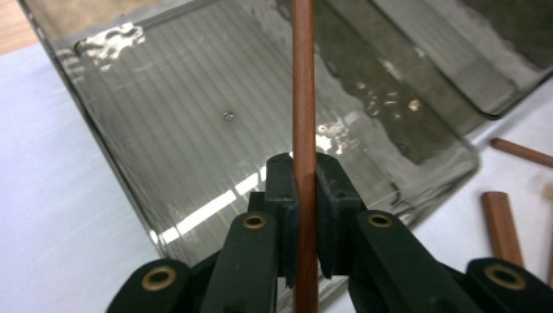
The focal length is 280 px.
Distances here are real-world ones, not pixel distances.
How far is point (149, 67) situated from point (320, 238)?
213 millimetres

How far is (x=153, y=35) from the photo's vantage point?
9.68 inches

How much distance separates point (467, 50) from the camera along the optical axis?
28.2 cm

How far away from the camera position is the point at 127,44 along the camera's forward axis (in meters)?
0.239

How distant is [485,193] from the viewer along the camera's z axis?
21.6cm

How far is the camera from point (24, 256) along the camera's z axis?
6.80 inches

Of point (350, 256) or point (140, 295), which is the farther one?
point (350, 256)

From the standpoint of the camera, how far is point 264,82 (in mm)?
239

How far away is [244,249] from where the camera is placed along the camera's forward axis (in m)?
0.062

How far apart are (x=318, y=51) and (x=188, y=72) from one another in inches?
4.26

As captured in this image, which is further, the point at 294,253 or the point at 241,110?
the point at 241,110

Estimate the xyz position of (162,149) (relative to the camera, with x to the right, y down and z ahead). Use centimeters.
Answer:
(-8.4, -0.6, 20.7)

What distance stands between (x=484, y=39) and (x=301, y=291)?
13.06 inches

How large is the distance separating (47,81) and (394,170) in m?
0.280

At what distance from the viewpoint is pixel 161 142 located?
20.9 centimetres

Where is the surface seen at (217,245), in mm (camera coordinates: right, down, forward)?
(-39, 58, 185)

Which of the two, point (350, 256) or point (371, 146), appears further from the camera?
point (371, 146)

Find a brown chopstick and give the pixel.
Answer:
(303,129)
